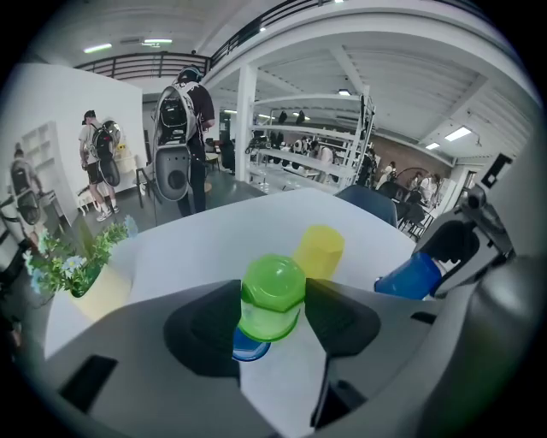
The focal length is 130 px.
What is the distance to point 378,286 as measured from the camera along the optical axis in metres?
0.14

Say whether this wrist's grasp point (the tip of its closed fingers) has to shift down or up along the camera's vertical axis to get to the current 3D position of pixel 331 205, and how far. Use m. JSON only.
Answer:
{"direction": "up", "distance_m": 0.097}

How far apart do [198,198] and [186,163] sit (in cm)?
41.9

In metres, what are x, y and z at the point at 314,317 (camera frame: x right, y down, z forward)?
(0.029, 0.072, 0.074)

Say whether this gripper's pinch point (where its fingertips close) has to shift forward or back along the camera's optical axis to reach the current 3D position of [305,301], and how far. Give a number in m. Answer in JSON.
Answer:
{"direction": "back", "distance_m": 0.021}

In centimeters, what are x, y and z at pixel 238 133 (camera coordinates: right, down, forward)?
(-71.2, -170.6, 239.8)

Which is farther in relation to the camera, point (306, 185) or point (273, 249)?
point (306, 185)

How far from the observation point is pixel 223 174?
3472 mm

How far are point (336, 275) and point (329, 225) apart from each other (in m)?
0.21

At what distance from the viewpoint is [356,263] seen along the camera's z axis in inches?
11.81

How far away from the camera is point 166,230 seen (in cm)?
31.9

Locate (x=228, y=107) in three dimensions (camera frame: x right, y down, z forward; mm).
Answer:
(-1801, -4446, 4304)

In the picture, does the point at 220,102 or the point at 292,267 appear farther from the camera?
the point at 220,102

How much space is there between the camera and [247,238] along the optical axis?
13.59 inches

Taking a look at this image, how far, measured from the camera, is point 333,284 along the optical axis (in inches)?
2.86

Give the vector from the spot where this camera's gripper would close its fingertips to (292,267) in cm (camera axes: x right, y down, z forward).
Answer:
(0.8, -1.3, -1.5)

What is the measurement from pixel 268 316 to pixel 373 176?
493.3 centimetres

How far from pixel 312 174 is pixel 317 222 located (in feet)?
8.54

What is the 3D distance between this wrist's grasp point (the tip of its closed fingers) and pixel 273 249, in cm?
21.4

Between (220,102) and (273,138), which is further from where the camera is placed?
(220,102)

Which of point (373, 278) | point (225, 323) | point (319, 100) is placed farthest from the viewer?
point (319, 100)

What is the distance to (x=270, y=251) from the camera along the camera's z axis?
313 mm

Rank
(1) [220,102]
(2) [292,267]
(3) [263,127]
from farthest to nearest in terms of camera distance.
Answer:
(1) [220,102]
(3) [263,127]
(2) [292,267]

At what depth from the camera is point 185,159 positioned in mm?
873

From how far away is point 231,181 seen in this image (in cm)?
307.2

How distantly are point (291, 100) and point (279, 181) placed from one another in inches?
55.12

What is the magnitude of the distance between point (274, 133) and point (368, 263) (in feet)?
10.24
